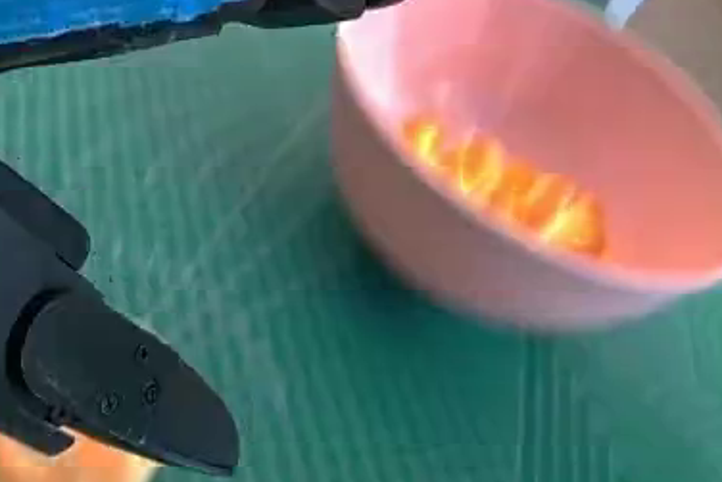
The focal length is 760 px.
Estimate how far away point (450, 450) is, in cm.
30.0
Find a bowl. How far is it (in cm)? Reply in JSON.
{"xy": [490, 50], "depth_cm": 41.5}
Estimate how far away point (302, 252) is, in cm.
35.3
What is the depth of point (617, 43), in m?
0.394
